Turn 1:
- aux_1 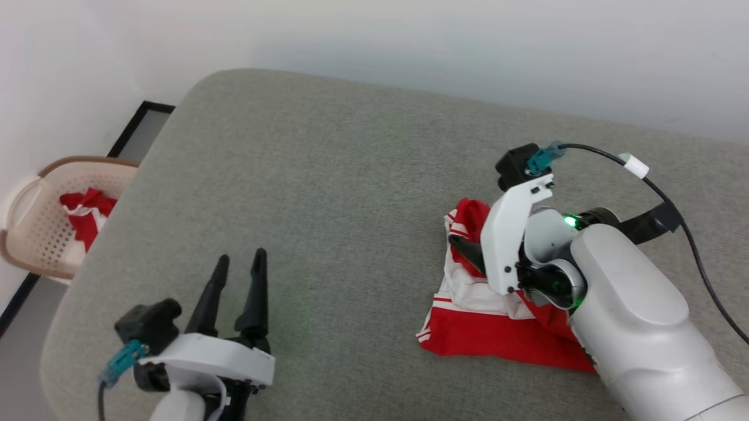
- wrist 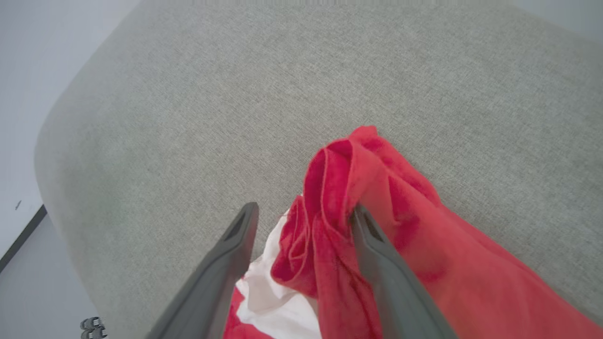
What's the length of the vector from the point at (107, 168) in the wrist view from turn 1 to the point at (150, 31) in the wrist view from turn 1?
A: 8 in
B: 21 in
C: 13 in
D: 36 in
A
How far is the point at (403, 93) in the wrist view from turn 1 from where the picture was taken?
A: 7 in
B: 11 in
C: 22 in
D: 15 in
A
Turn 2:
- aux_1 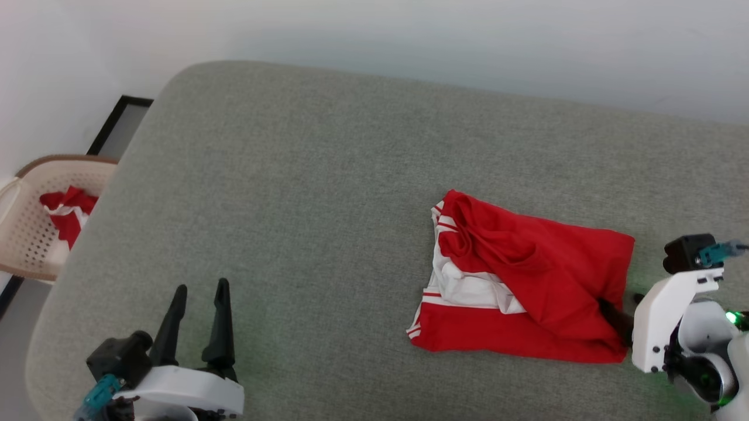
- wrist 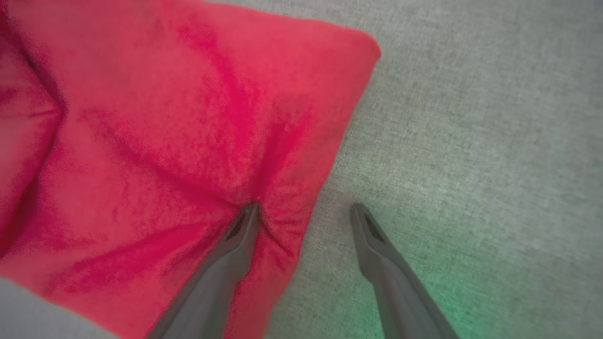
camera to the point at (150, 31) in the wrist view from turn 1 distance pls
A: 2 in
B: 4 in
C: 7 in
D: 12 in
D
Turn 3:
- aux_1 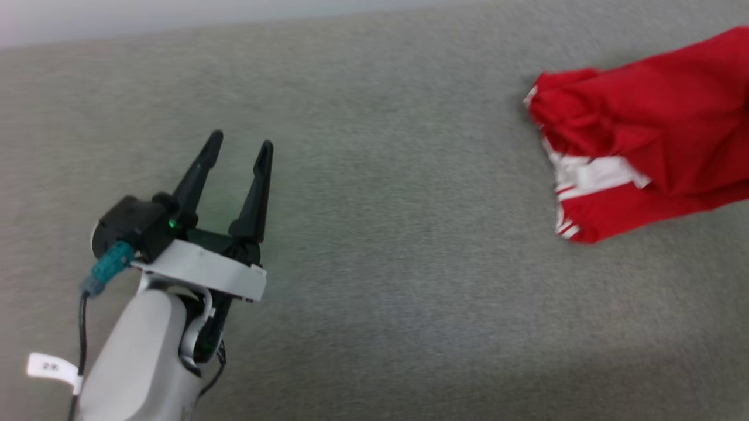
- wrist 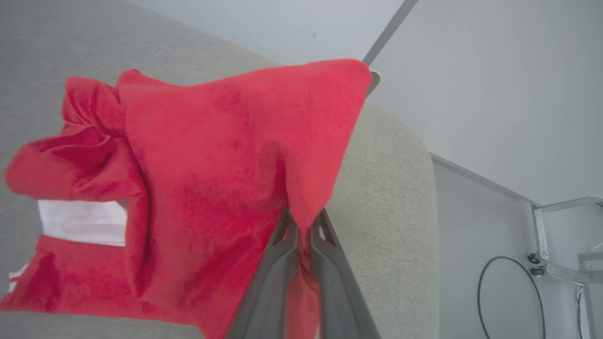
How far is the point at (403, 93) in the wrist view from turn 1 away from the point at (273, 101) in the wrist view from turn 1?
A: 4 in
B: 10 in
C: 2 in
A
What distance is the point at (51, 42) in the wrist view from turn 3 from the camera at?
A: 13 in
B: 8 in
B
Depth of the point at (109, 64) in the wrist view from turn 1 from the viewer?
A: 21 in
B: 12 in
B
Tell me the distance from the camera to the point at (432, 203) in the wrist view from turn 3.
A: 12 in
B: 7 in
A
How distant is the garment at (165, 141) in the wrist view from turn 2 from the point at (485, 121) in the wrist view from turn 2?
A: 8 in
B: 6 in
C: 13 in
B
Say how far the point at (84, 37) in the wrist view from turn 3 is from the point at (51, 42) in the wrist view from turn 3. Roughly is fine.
1 in
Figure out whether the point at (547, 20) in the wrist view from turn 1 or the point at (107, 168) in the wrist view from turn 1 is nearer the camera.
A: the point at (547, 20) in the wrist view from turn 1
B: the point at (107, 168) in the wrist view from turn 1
A
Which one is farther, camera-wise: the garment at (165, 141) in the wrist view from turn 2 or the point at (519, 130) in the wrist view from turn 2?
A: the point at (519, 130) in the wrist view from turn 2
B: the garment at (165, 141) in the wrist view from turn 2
B
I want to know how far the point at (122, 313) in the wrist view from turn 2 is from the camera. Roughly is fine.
4 in
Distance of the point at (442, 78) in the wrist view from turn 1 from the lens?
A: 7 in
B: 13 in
A
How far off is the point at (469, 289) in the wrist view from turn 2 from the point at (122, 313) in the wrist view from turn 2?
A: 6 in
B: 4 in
A
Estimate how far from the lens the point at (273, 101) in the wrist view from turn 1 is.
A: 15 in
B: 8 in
B
